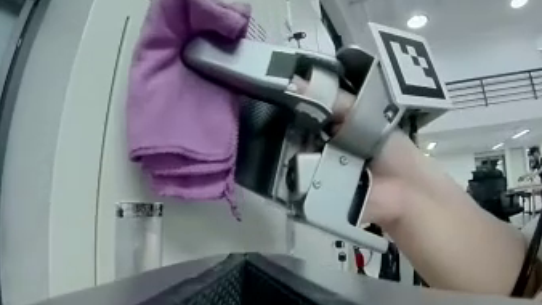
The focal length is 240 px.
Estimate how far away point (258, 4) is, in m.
0.399
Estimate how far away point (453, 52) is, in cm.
546.8
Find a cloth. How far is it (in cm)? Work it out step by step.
Pixel: (183, 119)
Edges: (130, 83), (229, 90)
Size in pixels = sqrt((229 - 130)^2 + (90 - 83)^2) = 99 px
Actual size ≈ 6.5 cm
Depth = focal length * actual size / size in pixels = 240 * 6.5 / 99 = 15.8 cm
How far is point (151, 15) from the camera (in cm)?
14.2
